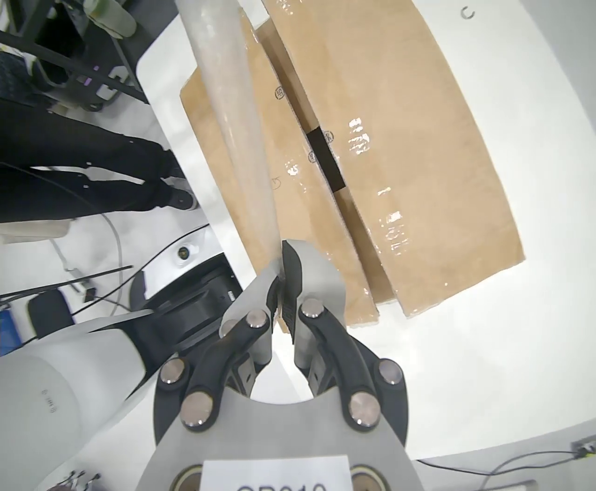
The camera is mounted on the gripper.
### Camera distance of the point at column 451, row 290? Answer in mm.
about 177mm

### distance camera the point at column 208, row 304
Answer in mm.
about 782mm

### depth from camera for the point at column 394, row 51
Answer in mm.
about 177mm

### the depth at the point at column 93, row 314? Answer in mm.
about 1314mm

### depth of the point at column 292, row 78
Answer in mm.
about 215mm

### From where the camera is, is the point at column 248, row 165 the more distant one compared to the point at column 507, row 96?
no

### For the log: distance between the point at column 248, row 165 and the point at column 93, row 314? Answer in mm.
about 1764mm

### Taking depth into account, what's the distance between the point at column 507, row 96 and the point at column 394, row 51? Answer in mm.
about 239mm

